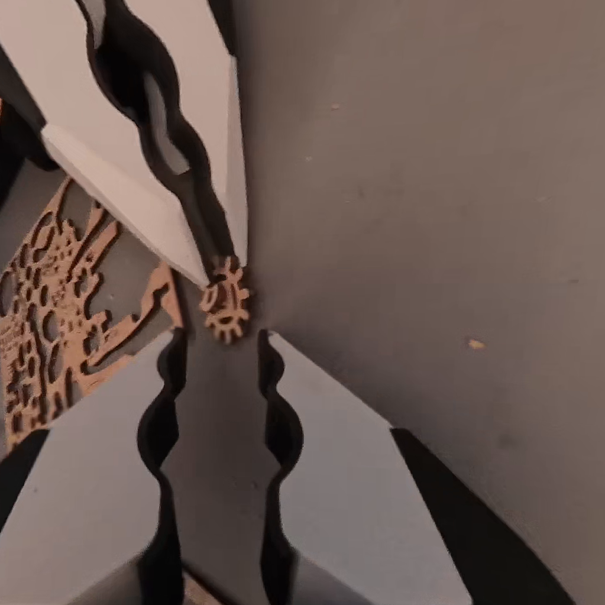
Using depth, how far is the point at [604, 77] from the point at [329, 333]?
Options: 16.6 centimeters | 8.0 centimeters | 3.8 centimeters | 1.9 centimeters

8.0 centimeters

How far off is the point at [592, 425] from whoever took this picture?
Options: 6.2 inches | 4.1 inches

4.1 inches

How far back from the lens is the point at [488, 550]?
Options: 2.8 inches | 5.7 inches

2.8 inches

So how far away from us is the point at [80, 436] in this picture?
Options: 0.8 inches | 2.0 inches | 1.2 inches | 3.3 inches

3.3 inches

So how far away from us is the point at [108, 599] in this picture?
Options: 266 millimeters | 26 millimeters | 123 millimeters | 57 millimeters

57 millimeters

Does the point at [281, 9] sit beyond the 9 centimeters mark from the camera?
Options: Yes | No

Yes

